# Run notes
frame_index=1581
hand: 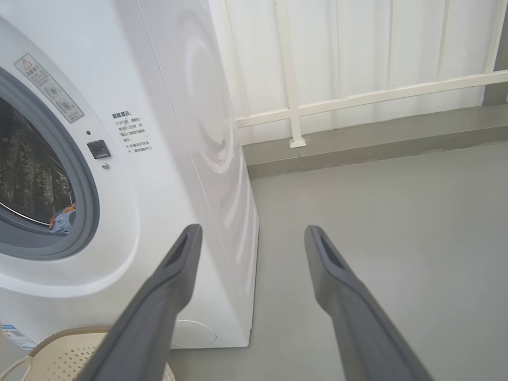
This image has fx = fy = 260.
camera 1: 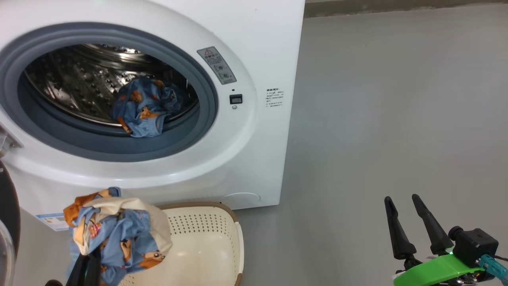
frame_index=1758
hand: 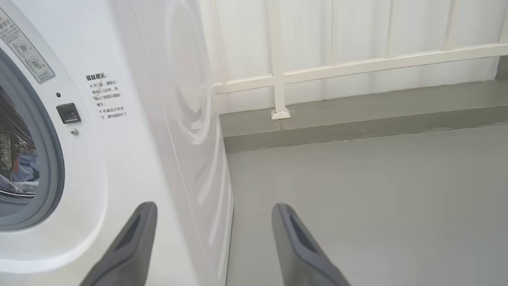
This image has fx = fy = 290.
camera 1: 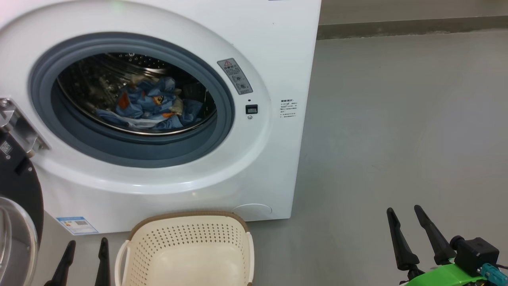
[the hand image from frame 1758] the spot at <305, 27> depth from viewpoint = 1.267 m
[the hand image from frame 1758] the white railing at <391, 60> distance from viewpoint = 1.275 m
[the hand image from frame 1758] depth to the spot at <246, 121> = 1.332 m
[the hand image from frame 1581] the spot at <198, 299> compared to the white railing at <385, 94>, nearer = the spot at <198, 299>
